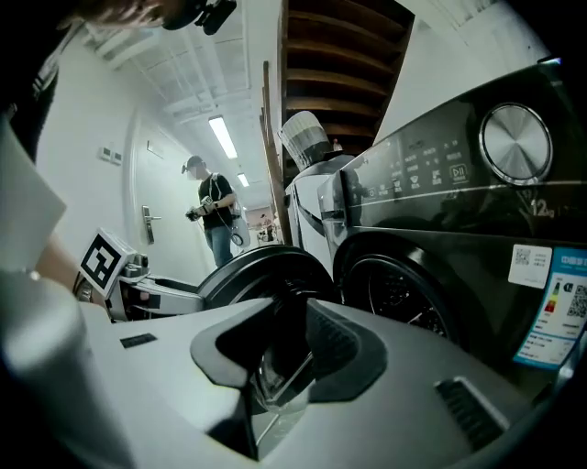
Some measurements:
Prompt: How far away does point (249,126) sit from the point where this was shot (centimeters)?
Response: I'd say 209.9 cm.

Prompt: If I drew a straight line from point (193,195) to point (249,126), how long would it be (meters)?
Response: 1.564 m or so.

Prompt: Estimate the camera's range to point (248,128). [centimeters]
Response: The depth is 213.8 cm.

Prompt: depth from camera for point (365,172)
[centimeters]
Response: Estimated at 21.9 cm.

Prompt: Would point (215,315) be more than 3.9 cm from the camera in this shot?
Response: Yep

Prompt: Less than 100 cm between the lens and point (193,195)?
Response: Nope

